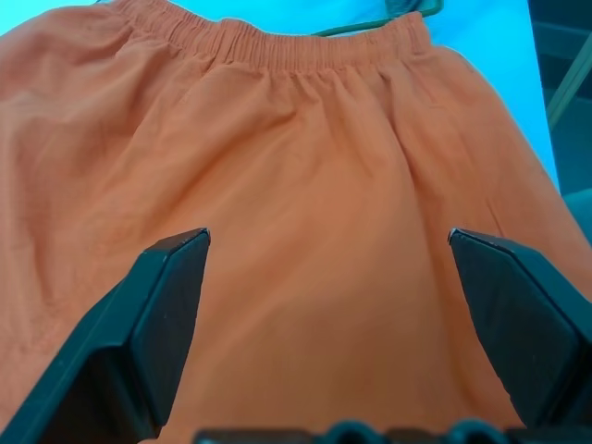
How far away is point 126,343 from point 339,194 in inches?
5.38

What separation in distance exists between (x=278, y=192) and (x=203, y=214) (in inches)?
1.53

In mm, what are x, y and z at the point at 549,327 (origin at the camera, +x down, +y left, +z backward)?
(19, -46, -65)

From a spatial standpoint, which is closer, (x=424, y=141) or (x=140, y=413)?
(x=140, y=413)

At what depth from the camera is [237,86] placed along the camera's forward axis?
22.3 centimetres

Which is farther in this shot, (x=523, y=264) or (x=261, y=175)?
(x=261, y=175)

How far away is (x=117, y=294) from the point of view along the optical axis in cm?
6.8

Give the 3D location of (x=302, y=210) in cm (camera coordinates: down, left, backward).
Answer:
(-0.6, -0.3, -17.9)

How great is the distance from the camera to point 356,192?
0.588 feet

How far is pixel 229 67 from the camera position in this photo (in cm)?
23.0

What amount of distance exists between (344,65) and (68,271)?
191mm

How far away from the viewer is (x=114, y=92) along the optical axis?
0.698 feet

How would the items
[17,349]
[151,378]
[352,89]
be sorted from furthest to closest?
[352,89], [17,349], [151,378]

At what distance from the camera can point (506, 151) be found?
0.179 meters

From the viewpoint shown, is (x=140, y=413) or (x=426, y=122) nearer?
(x=140, y=413)

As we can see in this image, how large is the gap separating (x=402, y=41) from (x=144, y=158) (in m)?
0.167

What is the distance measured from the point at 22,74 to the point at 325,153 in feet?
0.622

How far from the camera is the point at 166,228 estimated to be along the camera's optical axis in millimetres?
183

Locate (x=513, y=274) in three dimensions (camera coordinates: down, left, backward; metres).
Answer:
(0.011, -0.046, -0.076)

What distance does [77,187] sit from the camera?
0.633 ft

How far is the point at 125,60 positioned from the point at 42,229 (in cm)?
11.9

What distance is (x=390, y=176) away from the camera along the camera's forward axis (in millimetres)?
175

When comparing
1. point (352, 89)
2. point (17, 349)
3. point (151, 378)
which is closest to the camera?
point (151, 378)
